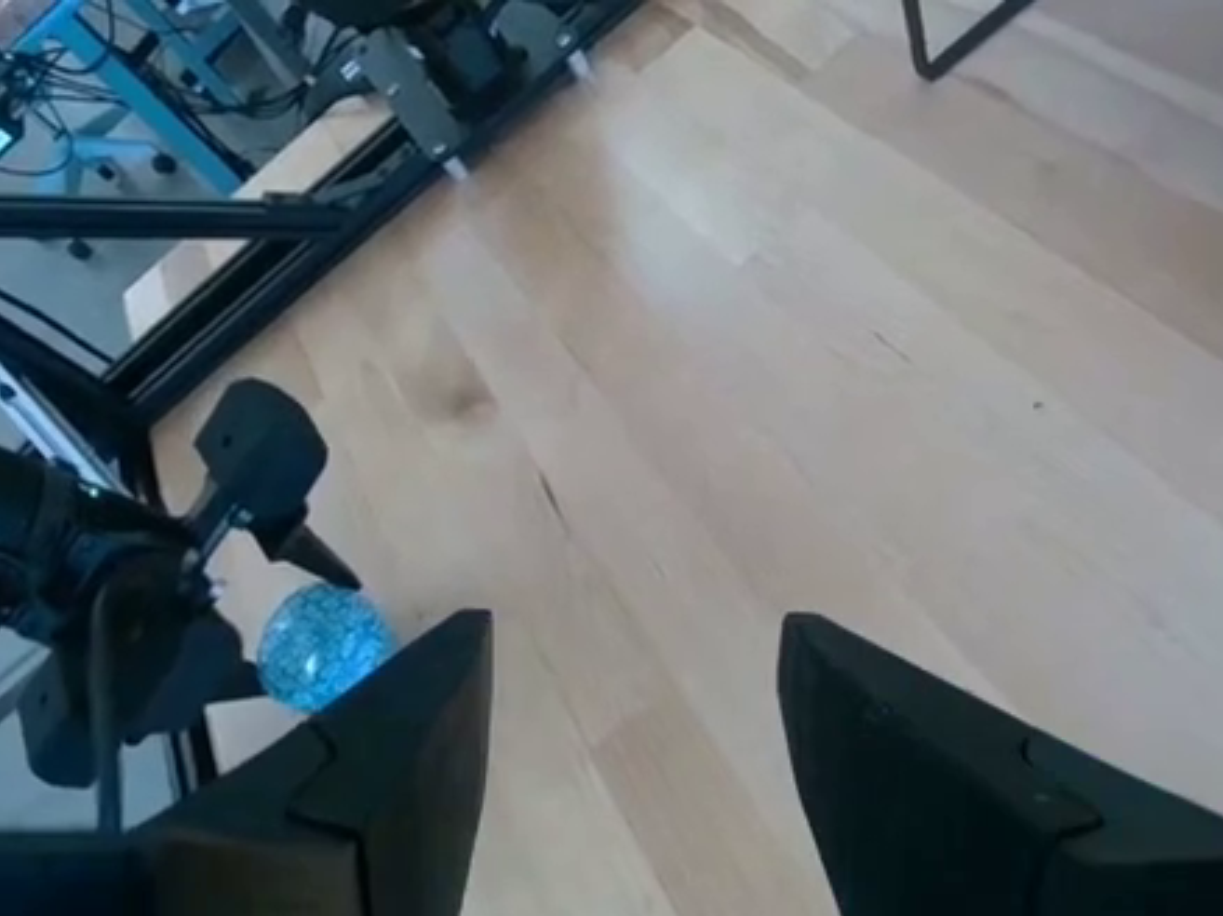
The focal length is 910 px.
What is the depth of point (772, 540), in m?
0.384
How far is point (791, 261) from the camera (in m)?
0.446
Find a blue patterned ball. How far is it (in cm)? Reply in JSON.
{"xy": [325, 640], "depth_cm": 40.0}
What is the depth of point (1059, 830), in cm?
5.9
